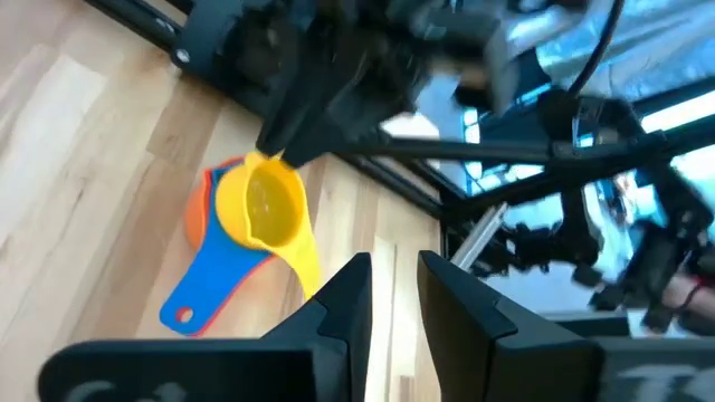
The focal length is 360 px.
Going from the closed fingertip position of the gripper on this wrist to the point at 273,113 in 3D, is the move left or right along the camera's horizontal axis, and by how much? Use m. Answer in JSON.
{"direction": "left", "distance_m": 0.061}

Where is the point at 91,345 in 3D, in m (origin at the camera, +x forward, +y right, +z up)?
(0.036, -0.027, -0.014)

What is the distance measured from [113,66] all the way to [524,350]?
36.0 cm

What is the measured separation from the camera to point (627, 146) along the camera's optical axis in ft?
1.259

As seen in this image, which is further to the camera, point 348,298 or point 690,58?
point 690,58

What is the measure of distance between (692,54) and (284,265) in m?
2.365

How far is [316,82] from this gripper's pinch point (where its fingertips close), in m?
0.141

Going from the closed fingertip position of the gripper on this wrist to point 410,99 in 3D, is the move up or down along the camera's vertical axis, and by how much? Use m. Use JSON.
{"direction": "up", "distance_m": 0.081}

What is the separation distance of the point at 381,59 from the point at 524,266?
21.03 inches

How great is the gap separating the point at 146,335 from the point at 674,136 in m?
0.508

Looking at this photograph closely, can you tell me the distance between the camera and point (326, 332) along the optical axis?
0.060 meters

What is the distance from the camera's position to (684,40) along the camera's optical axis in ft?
5.952

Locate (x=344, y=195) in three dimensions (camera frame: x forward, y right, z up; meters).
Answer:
(0.459, -0.021, 0.011)

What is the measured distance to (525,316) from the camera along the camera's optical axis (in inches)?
2.60

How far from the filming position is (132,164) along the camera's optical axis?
0.932ft

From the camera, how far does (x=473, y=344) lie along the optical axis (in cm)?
6.6

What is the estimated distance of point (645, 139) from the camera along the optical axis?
37.9 cm

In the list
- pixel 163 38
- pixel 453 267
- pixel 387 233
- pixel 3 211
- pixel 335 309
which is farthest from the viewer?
pixel 387 233

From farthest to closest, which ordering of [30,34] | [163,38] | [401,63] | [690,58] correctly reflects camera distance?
[690,58] > [163,38] > [30,34] > [401,63]

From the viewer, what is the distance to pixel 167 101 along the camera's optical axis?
0.321 meters

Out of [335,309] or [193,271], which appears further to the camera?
[193,271]

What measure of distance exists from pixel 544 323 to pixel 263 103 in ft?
1.166

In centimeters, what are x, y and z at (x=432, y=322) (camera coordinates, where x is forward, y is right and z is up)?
(8.9, 1.8, -2.9)

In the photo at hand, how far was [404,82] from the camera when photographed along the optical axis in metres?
0.204

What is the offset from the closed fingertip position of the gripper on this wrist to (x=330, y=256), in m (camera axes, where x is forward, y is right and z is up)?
(0.300, -0.045, -0.039)

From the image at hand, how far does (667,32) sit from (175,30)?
2.473 meters

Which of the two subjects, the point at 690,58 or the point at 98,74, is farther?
the point at 690,58
